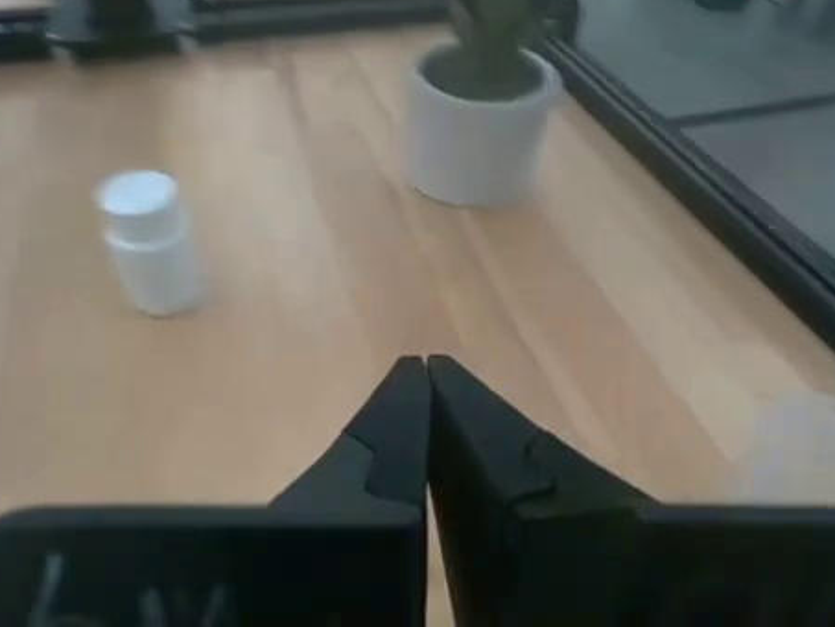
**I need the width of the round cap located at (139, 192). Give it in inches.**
1.4 inches.

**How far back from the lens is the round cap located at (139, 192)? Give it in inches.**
11.3 inches.

